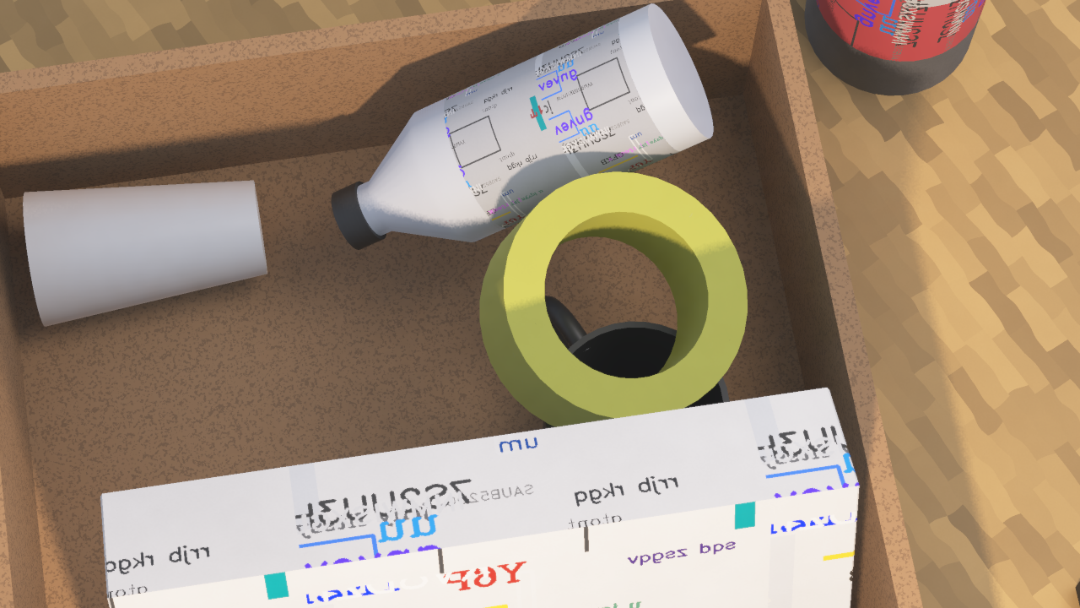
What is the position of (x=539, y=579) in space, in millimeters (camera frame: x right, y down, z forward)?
(0, 112, 1127)

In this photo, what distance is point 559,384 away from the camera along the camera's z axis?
1219mm

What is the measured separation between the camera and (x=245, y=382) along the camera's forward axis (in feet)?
4.47

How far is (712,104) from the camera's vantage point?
56.03 inches

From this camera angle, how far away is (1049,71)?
56.56 inches

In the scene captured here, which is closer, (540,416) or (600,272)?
(540,416)

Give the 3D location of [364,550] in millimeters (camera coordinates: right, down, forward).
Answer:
(-70, 98, 1103)

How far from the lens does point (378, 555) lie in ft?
3.61

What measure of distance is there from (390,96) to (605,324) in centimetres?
15.5

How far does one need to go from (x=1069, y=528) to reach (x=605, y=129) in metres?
0.31

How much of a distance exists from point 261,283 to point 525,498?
0.31 metres

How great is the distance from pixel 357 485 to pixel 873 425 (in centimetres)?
25.0

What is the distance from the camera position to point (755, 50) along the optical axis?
53.84 inches

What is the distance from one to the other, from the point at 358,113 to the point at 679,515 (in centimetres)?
34.8

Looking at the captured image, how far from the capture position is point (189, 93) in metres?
1.32

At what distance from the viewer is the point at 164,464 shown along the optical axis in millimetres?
1348

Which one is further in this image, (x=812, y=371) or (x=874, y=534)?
(x=812, y=371)

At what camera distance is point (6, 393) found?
50.59 inches

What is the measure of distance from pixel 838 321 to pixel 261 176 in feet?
1.05

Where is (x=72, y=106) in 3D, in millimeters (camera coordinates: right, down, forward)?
(-221, -93, 1314)
